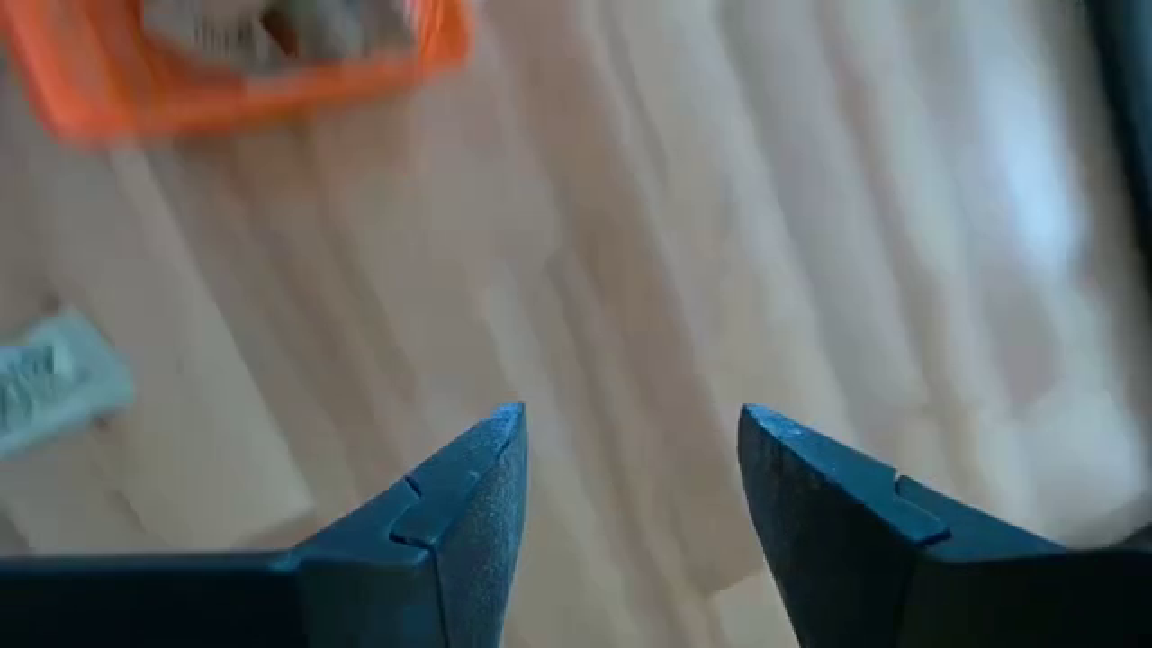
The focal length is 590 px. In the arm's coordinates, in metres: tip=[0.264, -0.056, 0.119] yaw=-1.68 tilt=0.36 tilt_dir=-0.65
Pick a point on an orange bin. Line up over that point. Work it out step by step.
Orange bin: at (117, 89)
Spot straight below the gripper: (549, 357)
Error right in the picture: about -0.140 m
Error up in the picture: about 0.089 m
Picture right, in the arm's axes = (cos(yaw), sin(yaw)) = (cos(-1.68), sin(-1.68)) = (-0.109, -0.994)
Picture up, in the arm's axes = (-sin(yaw), cos(yaw)) = (0.994, -0.109)
Move = error right * picture right + error up * picture up = -0.140 * (-0.109, -0.994) + 0.089 * (0.994, -0.109) = (0.104, 0.129) m
Target = tip + move = (0.264, -0.056) + (0.104, 0.129) = (0.368, 0.073) m
Distance to move = sqrt(0.104^2 + 0.129^2) = 0.166 m
Already lined up (within 0.02 m)? 0.166 >= 0.02, so no
